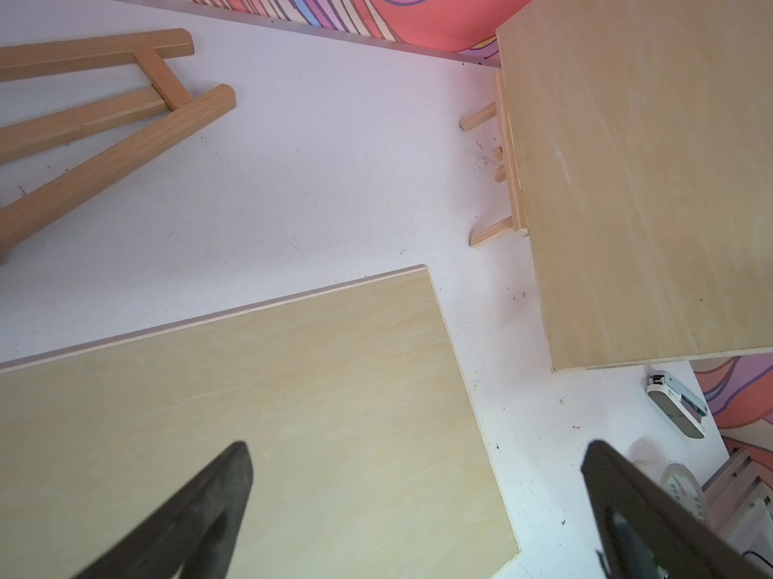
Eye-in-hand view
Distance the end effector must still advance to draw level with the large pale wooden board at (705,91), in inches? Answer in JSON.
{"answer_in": 10.7}
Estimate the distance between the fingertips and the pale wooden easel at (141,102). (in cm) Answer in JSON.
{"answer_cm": 39.2}
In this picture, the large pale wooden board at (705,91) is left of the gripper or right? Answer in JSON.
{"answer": "right"}
